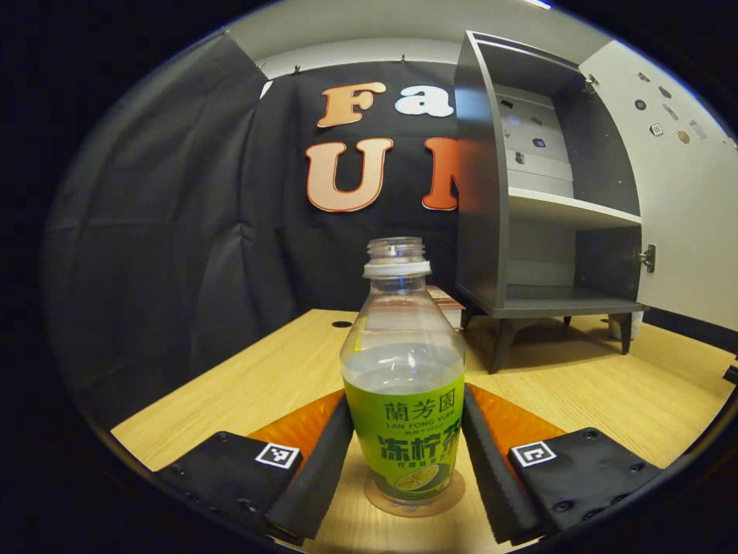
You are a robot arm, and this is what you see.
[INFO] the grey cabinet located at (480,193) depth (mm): 406
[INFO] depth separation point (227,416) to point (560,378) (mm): 55
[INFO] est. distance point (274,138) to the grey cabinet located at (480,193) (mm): 835
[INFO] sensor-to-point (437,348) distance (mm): 99
